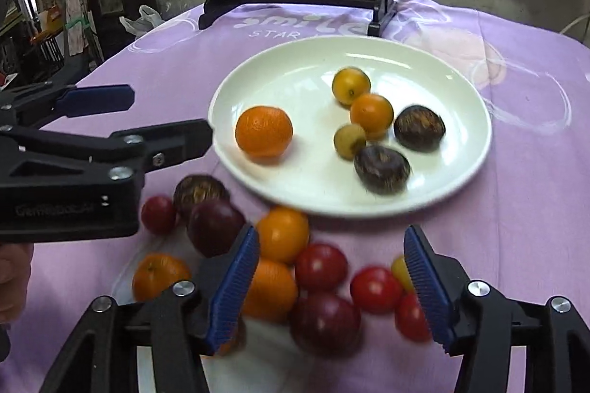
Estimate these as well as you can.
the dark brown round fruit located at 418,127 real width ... 0.042 metres
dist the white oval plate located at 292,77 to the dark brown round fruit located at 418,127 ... 0.161 metres
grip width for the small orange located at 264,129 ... 0.045 metres
